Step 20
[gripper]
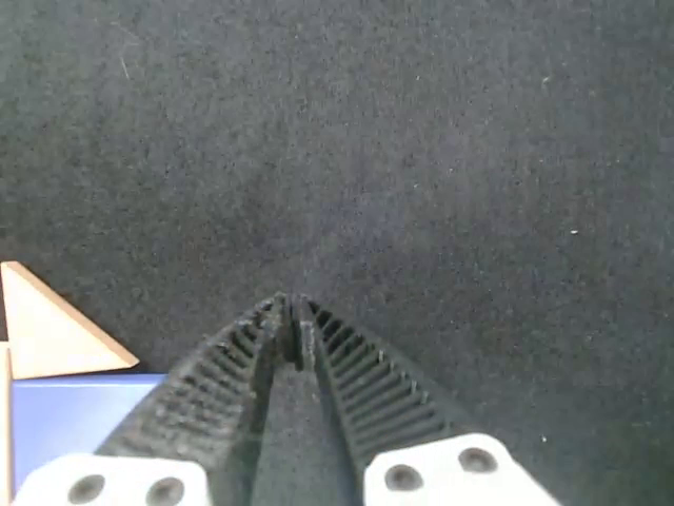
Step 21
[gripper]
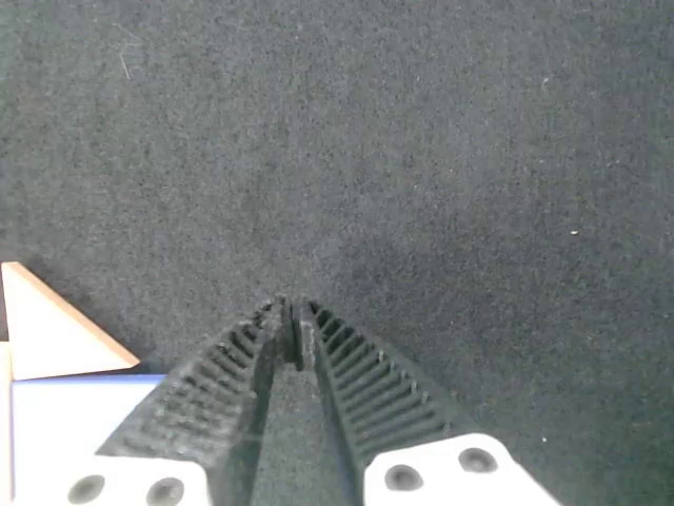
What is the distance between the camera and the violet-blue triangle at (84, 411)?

141 mm

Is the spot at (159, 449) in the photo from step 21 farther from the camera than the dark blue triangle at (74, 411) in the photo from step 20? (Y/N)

N

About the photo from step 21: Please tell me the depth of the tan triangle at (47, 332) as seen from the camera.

142 mm

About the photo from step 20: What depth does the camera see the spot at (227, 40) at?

146 mm

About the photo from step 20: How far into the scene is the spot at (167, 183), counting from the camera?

148 mm

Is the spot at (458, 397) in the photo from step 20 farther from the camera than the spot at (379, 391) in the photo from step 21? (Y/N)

Y

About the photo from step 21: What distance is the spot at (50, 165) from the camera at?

150 mm

